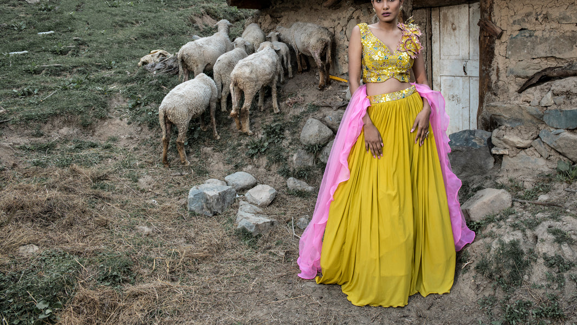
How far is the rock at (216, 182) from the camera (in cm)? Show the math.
Edges: (204, 181), (226, 184)
Physical span ≈ 28.2 cm
Span in the image = √((226 − 204)² + (184 − 181)²) = 22 px
Focal length ≈ 390 px
Distance from the camera = focal length × physical span ÷ span in the image = 390 × 28.2 ÷ 22 = 499.9 cm
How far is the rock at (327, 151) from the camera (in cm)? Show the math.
Edges: (331, 139), (323, 163)
Physical span ≈ 33.6 cm
Span in the image = √((331 − 323)² + (163 − 139)²) = 25 px
Distance from the camera = focal length × physical span ÷ span in the image = 390 × 33.6 ÷ 25 = 524.2 cm
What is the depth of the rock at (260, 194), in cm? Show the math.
Edges: (244, 195), (276, 195)
Physical span ≈ 38.3 cm
Span in the image = 276 − 244 = 32 px
Distance from the camera = focal length × physical span ÷ span in the image = 390 × 38.3 ÷ 32 = 466.8 cm
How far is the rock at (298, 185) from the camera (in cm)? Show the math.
Edges: (286, 185), (314, 188)
Physical span ≈ 35.3 cm
Span in the image = √((314 − 286)² + (188 − 185)²) = 28 px
Distance from the camera = focal length × physical span ÷ span in the image = 390 × 35.3 ÷ 28 = 491.7 cm
